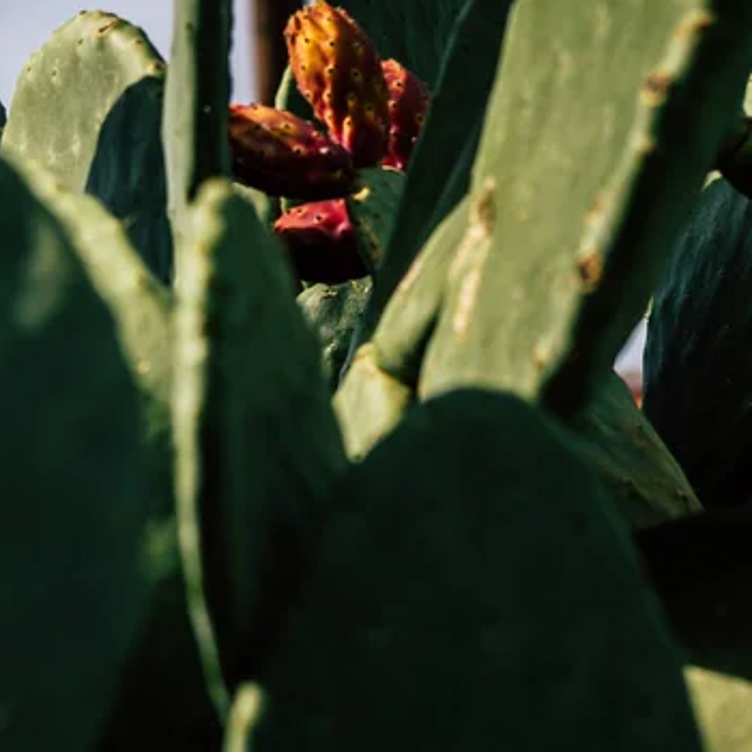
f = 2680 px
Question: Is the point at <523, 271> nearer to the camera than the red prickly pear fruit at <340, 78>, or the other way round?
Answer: the point at <523, 271>

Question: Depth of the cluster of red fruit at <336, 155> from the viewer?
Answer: 1.217 meters

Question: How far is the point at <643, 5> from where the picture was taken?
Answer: 0.903 meters

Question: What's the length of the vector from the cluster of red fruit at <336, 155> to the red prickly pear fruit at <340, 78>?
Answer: 0.050 meters

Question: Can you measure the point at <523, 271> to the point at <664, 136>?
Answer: 0.076 meters

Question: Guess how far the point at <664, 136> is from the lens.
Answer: 0.877 meters

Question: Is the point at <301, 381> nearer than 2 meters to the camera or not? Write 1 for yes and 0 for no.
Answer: 1

